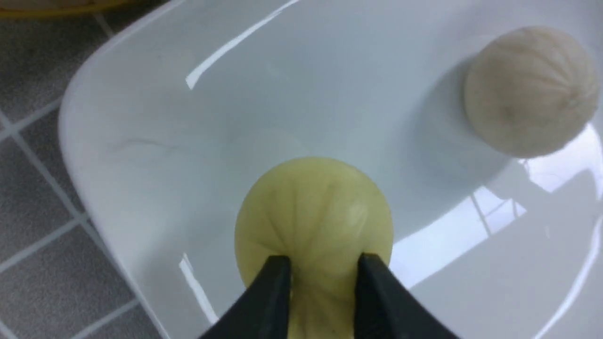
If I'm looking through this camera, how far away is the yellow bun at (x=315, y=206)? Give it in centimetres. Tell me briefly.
Maybe 10.9 centimeters.

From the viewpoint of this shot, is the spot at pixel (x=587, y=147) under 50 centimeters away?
yep

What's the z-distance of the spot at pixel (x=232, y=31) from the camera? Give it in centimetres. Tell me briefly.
16.3 centimeters, roughly.

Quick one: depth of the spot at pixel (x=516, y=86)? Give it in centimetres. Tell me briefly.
It's about 16.0 centimeters away.

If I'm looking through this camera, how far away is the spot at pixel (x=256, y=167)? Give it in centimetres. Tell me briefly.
Its depth is about 17.6 centimeters.

